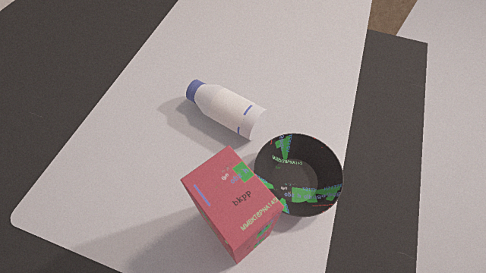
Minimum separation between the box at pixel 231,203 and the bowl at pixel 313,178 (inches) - 0.6 in
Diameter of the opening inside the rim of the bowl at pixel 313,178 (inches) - 3.8 in
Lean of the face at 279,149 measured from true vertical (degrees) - 40 deg
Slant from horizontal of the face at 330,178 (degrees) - 50 deg
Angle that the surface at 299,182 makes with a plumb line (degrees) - 90 deg
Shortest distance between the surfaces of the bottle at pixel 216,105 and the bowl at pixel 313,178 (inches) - 0.8 in
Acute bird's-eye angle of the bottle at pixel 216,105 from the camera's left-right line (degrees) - 33 deg
